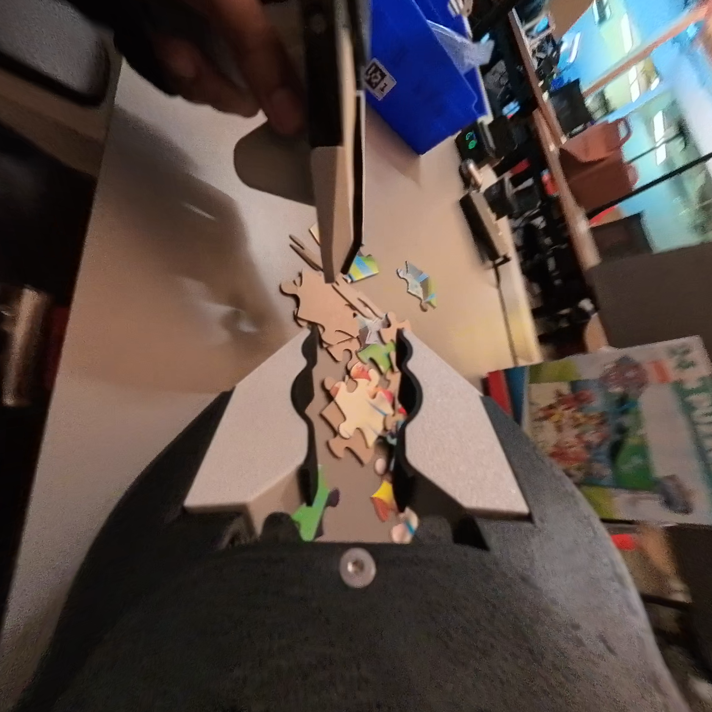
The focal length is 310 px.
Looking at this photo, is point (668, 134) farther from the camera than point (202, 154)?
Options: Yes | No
Yes
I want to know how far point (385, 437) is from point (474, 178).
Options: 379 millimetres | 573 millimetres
573 millimetres
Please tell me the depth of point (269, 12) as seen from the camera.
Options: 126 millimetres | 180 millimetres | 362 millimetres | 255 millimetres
126 millimetres
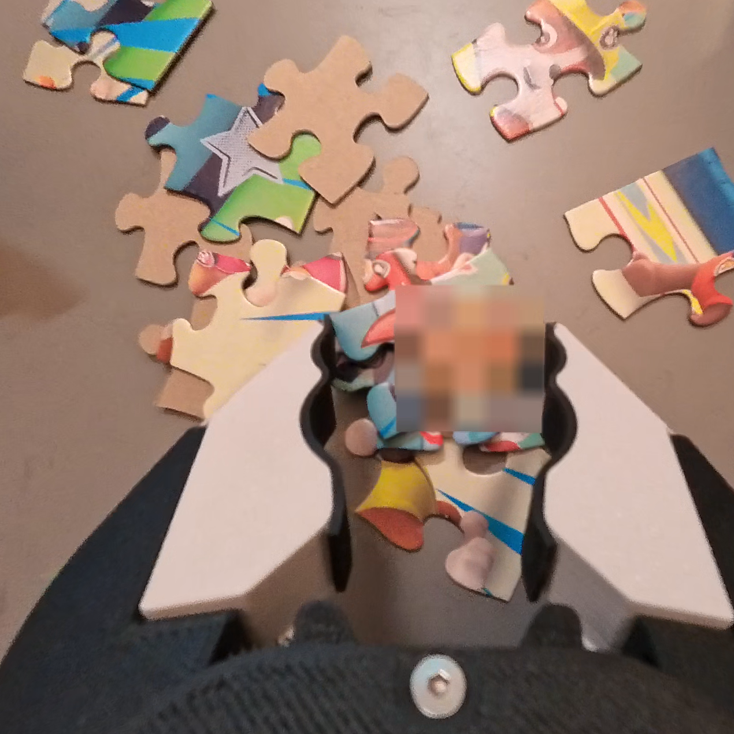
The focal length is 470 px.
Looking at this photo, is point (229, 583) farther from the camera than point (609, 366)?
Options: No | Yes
No
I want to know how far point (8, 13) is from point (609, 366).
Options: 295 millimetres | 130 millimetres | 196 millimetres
295 millimetres
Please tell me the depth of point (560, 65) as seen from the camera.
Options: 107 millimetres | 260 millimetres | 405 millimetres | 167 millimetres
167 millimetres
